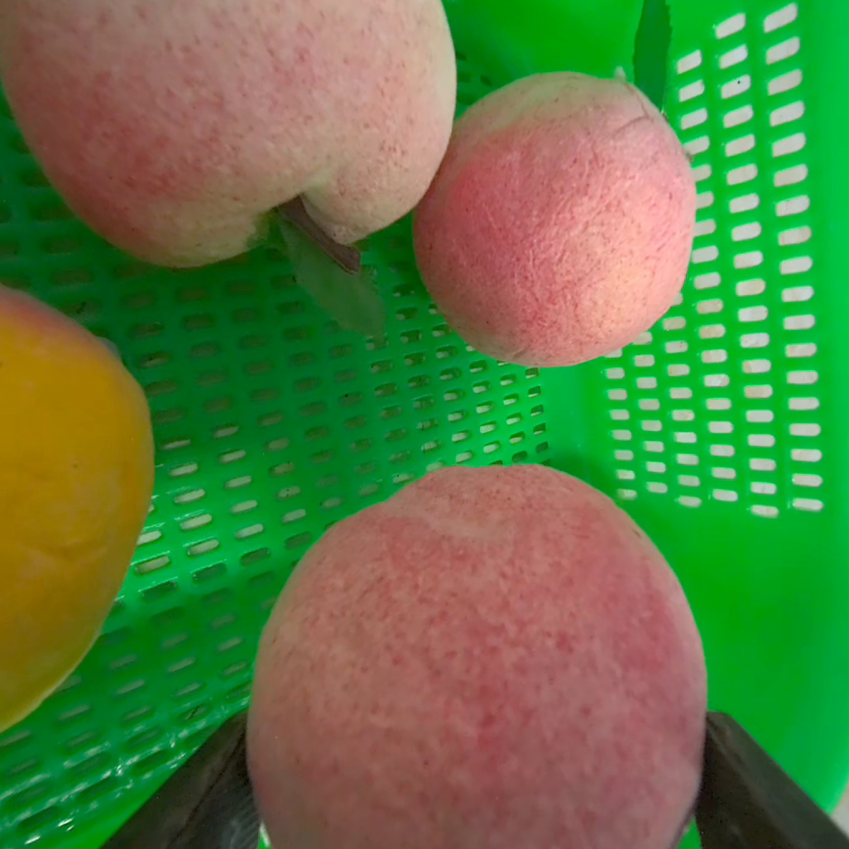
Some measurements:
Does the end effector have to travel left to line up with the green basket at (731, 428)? No.
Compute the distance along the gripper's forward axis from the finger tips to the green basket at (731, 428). 0.101 meters.
